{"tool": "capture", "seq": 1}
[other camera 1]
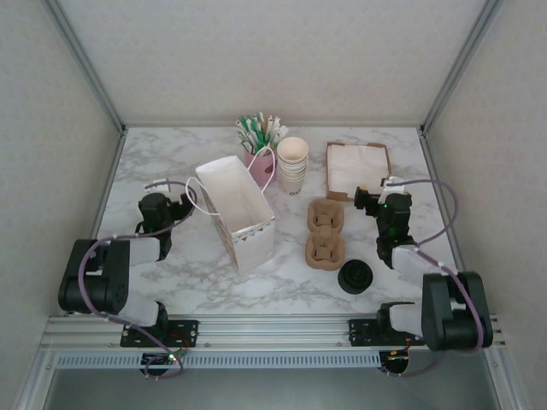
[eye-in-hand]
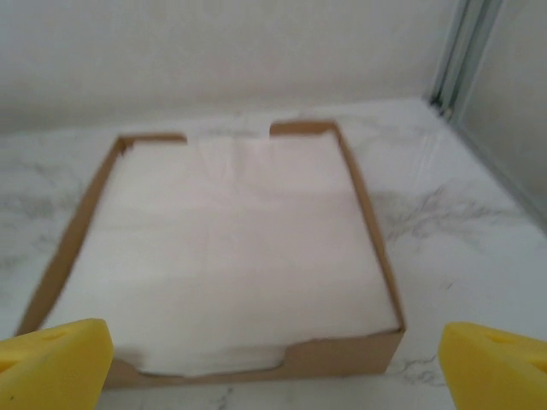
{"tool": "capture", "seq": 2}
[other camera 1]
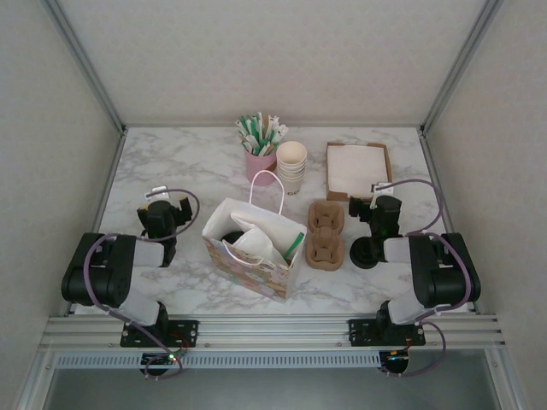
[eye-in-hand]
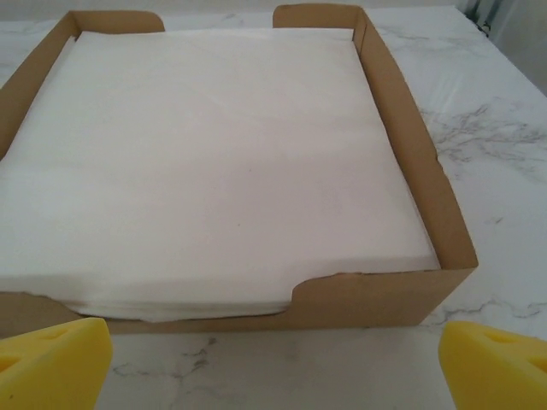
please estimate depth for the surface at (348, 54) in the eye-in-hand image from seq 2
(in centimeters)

23.2 cm

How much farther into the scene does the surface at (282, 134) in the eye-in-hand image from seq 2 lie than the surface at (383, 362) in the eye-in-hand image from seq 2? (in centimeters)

3.2 cm

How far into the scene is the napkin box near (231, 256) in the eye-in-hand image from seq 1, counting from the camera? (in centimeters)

22.8 cm

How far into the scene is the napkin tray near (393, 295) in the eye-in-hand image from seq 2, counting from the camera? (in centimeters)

12.5 cm

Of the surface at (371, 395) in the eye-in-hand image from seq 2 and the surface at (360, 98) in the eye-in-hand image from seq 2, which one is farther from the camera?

the surface at (360, 98) in the eye-in-hand image from seq 2

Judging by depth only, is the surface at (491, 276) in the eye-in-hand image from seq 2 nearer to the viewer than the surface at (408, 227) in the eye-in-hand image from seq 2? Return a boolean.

false

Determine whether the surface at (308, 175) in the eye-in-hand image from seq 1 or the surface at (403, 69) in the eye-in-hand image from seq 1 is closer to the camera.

the surface at (308, 175) in the eye-in-hand image from seq 1

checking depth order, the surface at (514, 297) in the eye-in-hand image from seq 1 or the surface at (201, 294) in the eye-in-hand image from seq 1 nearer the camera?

the surface at (201, 294) in the eye-in-hand image from seq 1

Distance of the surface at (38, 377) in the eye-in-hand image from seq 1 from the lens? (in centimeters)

6.7 cm

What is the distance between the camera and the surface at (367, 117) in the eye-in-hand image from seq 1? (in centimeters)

42.7 cm

